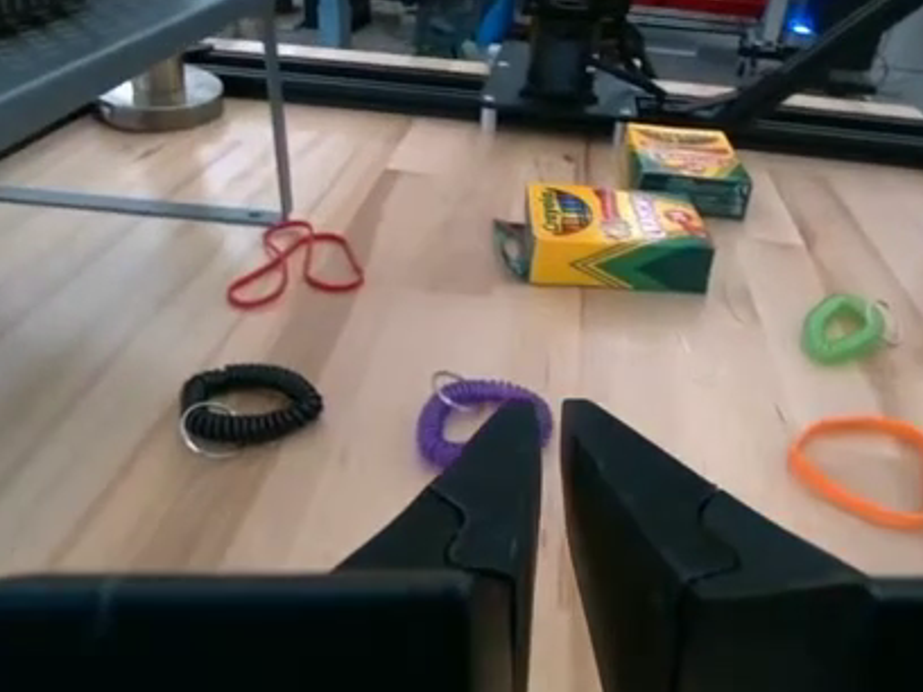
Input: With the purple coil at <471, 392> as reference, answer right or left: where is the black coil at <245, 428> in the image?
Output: left
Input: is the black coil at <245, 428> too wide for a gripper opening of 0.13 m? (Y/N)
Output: N
